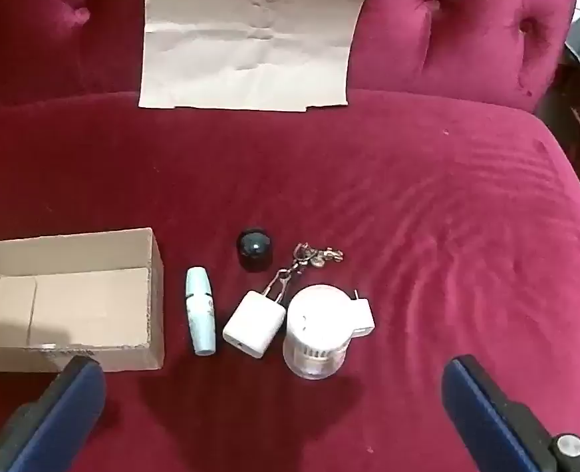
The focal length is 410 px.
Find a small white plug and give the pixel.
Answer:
(362, 318)

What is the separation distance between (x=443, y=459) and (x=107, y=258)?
0.386m

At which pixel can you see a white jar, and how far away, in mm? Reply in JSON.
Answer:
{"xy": [318, 331], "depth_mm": 310}

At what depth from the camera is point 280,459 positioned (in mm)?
324

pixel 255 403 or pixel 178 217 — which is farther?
pixel 178 217

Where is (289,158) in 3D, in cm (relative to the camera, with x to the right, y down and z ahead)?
(0.0, -9.8, 51.1)

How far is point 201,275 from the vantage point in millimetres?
397

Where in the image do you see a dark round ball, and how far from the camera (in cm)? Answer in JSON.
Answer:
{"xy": [255, 248], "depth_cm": 40.0}

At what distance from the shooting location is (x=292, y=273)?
1.386 ft

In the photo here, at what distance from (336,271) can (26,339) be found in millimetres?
338

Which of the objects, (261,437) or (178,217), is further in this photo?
(178,217)

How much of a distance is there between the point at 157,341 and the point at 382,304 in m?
0.225

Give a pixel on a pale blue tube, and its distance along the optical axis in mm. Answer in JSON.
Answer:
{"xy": [199, 311], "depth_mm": 374}

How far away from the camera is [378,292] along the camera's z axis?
0.419 metres

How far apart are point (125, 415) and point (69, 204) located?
0.269 m

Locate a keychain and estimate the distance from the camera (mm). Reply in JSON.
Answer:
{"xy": [255, 329], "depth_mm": 365}

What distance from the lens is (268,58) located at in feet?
1.837

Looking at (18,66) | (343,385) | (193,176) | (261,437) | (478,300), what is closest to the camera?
(261,437)

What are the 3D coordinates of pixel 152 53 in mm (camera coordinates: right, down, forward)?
(-198, -266, 530)

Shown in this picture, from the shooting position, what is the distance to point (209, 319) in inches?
14.68

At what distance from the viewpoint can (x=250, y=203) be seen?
18.52 inches

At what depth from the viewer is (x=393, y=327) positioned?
399mm
